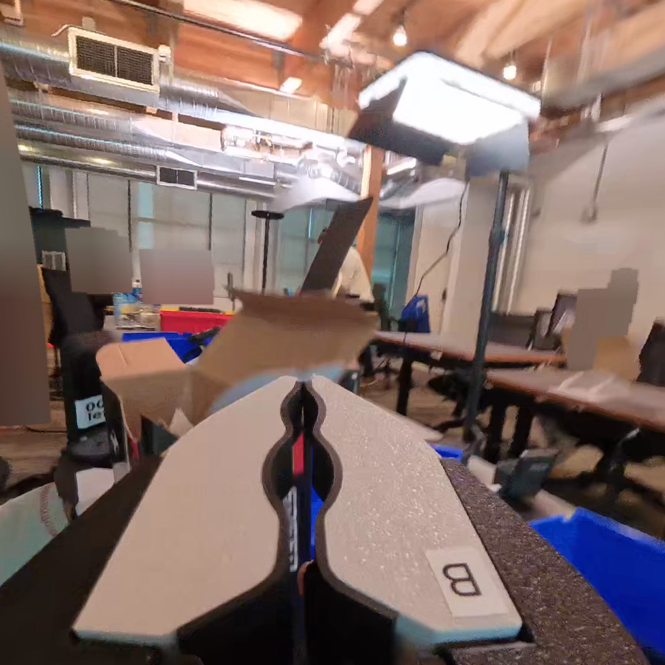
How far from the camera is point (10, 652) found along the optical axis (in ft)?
0.173

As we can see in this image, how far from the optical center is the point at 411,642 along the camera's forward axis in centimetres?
5.8

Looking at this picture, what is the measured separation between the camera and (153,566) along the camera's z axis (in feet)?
0.216

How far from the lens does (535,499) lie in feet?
2.634

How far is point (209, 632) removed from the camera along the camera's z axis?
0.190 ft

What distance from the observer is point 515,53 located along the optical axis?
4835 millimetres

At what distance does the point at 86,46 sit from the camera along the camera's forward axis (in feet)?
13.858

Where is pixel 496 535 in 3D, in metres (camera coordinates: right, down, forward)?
(0.027, 0.035, 0.075)

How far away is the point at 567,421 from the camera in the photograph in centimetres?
220.4

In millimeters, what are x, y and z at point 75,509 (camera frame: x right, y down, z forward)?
(-166, 117, 279)

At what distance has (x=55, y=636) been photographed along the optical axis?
5.5 cm

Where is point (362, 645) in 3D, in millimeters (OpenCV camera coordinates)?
(4, 48, 64)
